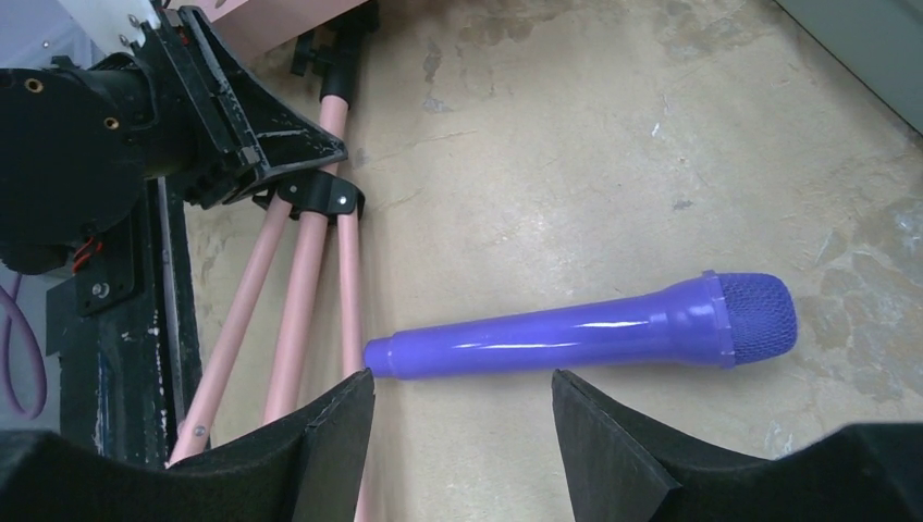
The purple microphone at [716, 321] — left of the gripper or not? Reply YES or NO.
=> NO.
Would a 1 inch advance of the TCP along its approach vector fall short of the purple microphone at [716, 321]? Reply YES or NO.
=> YES.
